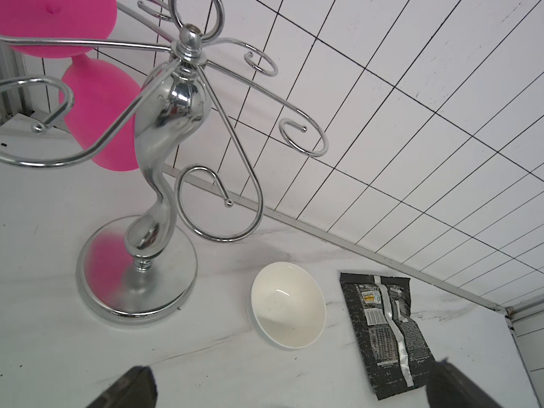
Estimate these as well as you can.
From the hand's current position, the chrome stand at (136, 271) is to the left.
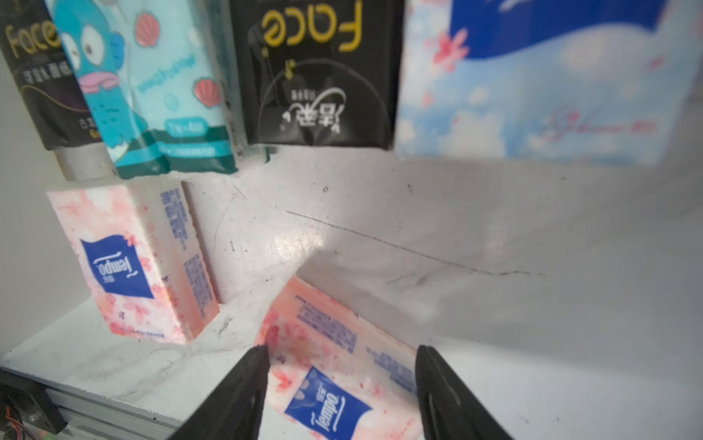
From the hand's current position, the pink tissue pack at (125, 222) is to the left.
